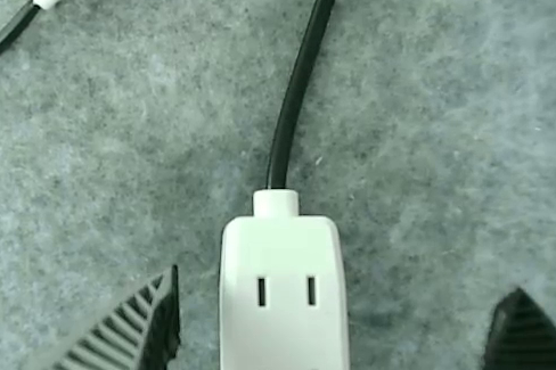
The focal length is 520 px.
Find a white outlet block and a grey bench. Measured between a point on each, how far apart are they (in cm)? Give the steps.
White outlet block: pixel (283, 317), depth ≈ 11.0 cm
Grey bench: pixel (463, 90), depth ≈ 12.9 cm
Difference across the image ≈ 6.9 cm
Depth difference = 12.9 − 11.0 = 1.9 cm
Total distance = √(difference across the image² + depth difference²) = √(6.9² + 1.9²) = 7.2 cm
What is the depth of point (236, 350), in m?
0.109
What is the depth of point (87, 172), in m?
0.129
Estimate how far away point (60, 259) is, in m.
0.132
